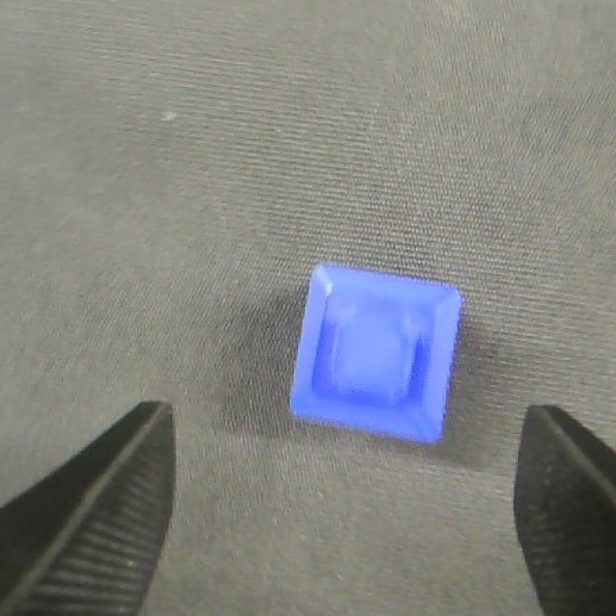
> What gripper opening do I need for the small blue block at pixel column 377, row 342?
I'd put it at 4.6 cm.
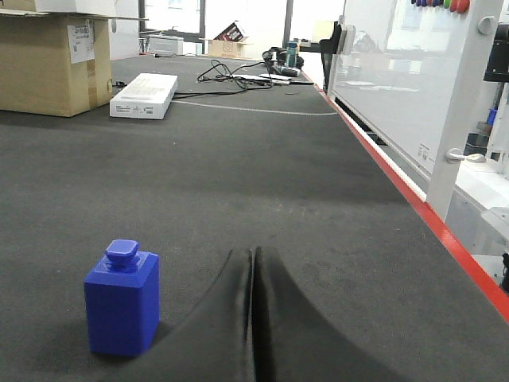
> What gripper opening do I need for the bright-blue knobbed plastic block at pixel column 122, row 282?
I'd put it at 6.1 cm.
